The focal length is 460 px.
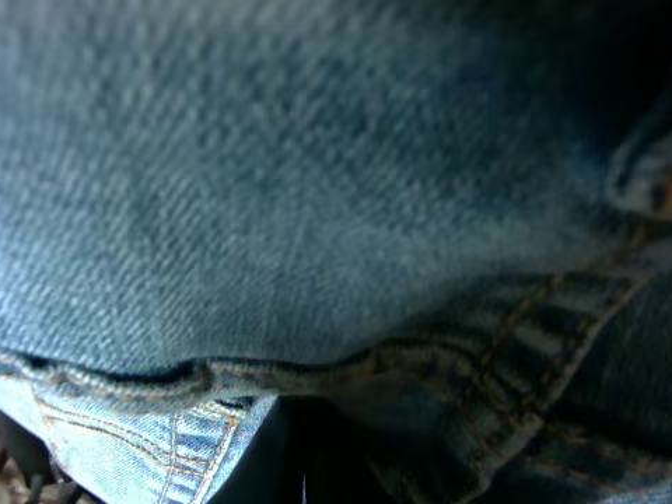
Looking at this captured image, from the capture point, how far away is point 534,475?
0.076 meters

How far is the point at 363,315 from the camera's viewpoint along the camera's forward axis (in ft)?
0.223

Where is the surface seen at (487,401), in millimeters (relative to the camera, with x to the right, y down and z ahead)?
(24, 24, 74)

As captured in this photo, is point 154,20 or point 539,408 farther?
point 539,408

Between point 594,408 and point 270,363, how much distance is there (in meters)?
0.051

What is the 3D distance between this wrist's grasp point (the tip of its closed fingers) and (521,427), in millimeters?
43

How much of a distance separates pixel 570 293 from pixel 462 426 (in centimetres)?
2.9

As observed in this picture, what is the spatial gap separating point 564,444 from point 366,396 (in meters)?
0.031

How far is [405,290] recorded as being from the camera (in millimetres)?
65

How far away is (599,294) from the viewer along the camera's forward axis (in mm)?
64

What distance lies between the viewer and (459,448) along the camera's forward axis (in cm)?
7.9

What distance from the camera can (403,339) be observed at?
7.3cm

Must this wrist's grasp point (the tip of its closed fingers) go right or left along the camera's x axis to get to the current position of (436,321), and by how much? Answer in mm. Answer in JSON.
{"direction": "right", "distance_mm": 22}

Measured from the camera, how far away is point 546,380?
6.9cm

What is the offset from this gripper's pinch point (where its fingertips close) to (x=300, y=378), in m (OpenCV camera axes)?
(0.001, -0.013, -0.018)

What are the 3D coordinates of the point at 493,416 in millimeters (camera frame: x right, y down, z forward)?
(25, 26, 74)

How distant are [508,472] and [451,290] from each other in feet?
0.117

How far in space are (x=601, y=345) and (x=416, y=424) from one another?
3.2 cm

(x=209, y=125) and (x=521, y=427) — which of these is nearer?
(x=209, y=125)

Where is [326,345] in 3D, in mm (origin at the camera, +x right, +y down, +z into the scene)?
(-2, 15, 73)

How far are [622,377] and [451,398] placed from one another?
0.081 feet

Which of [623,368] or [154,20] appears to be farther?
[623,368]

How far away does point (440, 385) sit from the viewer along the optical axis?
0.249ft

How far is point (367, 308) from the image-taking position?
6.7cm
